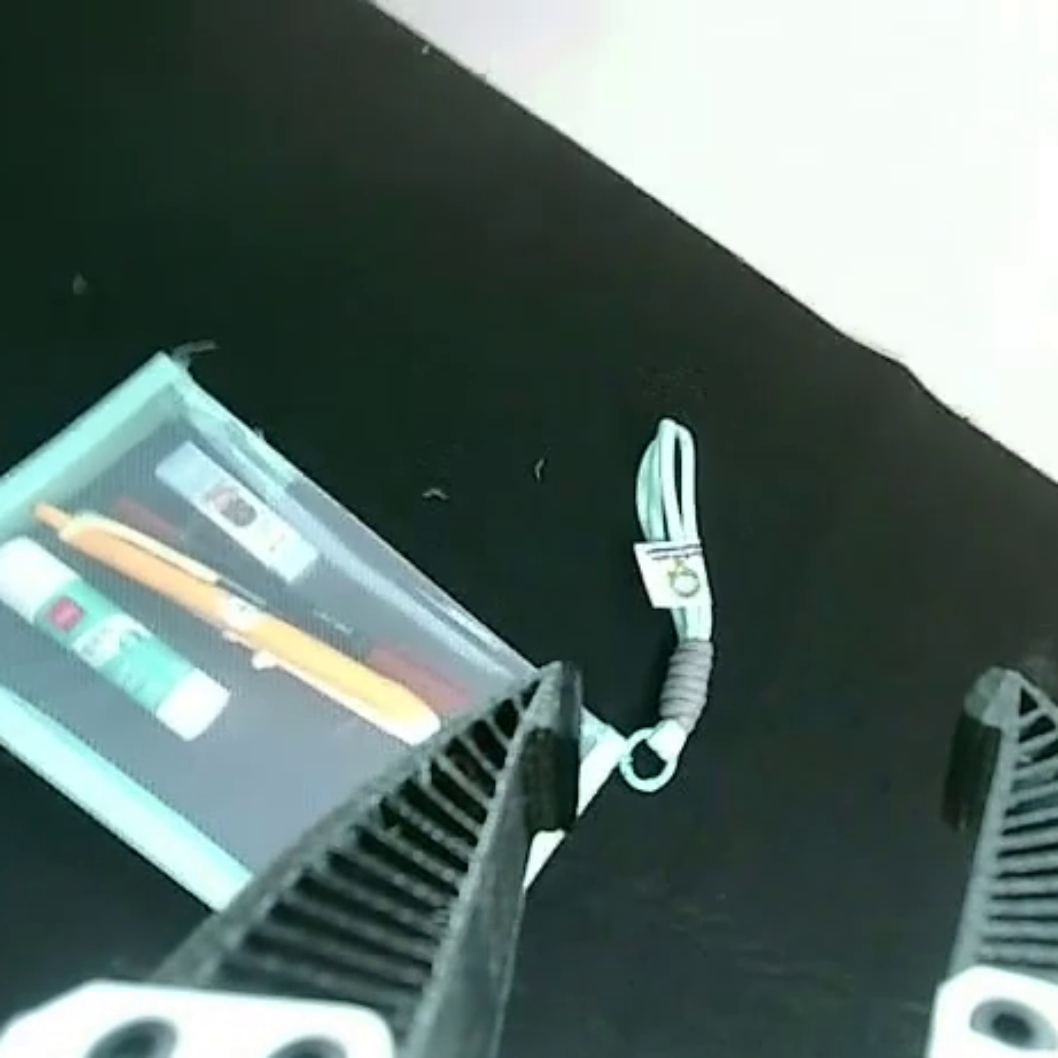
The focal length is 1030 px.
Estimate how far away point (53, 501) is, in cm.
35.9
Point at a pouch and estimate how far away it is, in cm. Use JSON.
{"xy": [154, 623], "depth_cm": 35.6}
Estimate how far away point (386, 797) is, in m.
0.104
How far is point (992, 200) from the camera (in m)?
0.472
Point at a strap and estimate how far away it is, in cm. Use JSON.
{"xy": [678, 554], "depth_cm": 44.1}
